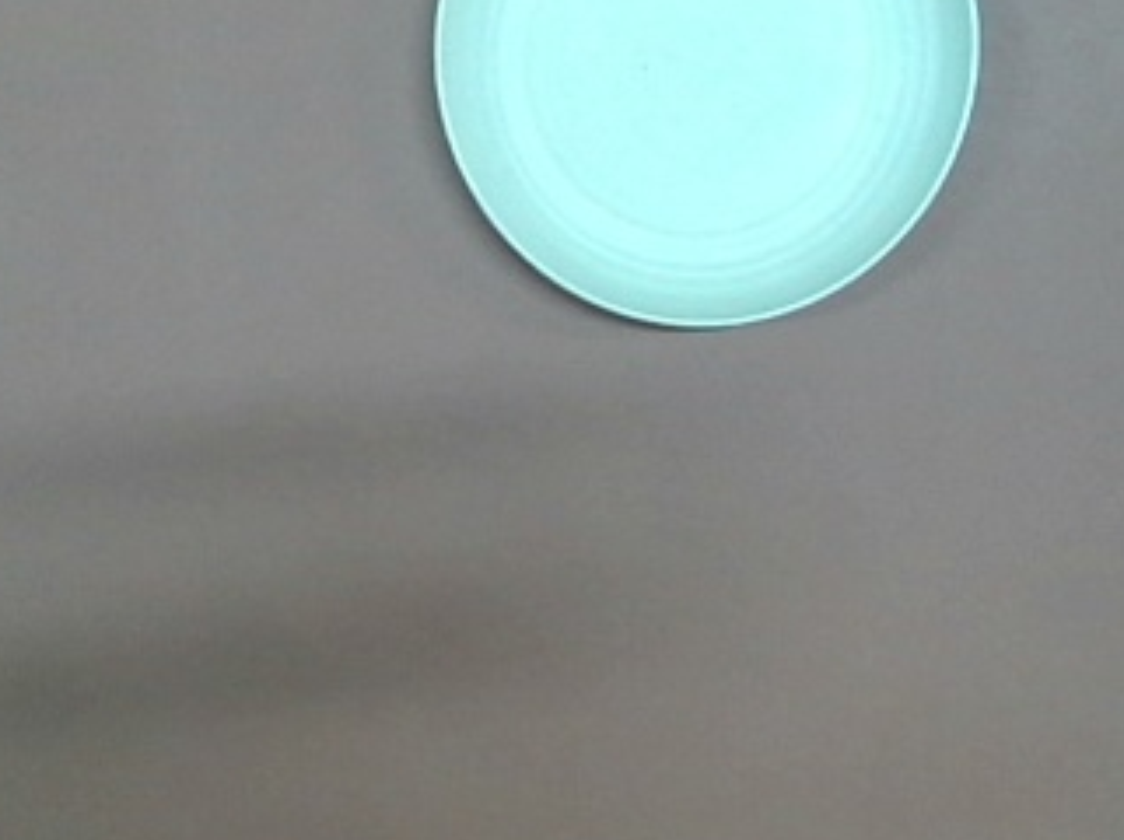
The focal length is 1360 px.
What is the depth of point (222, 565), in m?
0.614
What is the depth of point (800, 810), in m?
0.634
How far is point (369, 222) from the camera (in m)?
0.590
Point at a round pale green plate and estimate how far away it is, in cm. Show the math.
Position in the image: (709, 43)
Opposite edges: (435, 47), (975, 47)
Span in the image = 975 - 435 = 540 px
Actual span ≈ 22.4 cm
Distance from the camera = focal length * actual span / span in the image = 1360 * 22.4 / 540 = 56.4 cm
